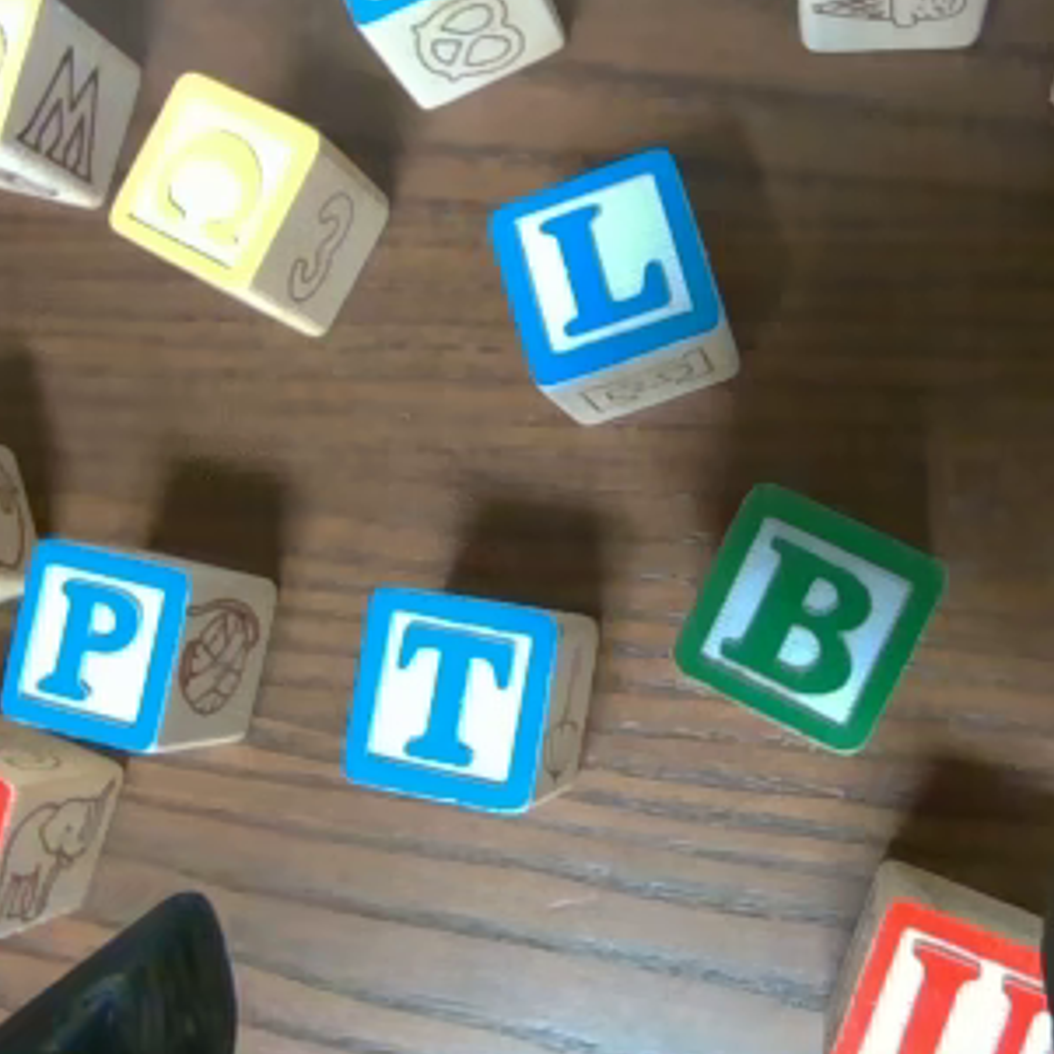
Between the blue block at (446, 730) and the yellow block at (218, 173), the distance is 0.099 m.
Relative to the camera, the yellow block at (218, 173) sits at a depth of 0.186 m.
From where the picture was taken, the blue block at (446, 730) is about 0.170 m away.
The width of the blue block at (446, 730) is 0.030 m.
